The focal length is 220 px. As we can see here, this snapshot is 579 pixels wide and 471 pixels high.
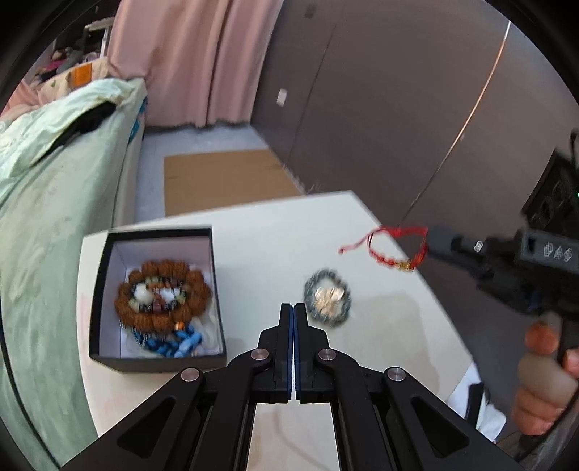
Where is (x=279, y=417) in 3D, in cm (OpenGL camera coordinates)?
(-1.1, -14.4, -15.6)

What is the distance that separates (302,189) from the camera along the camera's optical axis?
1.15 metres

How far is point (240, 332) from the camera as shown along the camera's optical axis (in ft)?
0.65

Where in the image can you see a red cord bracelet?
(394, 246)

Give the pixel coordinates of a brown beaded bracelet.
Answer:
(163, 294)

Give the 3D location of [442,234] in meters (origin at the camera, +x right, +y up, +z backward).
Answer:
(0.105, 0.012, -0.129)

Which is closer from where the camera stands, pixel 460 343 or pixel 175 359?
pixel 175 359

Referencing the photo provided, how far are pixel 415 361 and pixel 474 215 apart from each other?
47.9 centimetres

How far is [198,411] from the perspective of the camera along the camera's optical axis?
5.7 cm

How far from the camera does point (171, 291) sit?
16.9 cm

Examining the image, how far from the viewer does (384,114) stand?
61.6 cm

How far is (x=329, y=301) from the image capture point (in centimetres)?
24.3

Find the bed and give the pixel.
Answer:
(47,203)

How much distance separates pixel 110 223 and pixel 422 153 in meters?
0.84

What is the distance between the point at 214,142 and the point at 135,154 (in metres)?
0.64

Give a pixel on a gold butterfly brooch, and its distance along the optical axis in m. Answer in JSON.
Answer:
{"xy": [328, 296], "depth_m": 0.248}

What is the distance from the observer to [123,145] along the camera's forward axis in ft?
1.59

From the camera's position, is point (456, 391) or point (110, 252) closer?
point (110, 252)

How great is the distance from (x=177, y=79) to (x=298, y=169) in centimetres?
100.8

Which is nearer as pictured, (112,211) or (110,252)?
(110,252)

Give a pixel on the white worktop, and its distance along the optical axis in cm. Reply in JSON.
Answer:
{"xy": [261, 236], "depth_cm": 28.0}

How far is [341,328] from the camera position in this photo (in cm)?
22.9
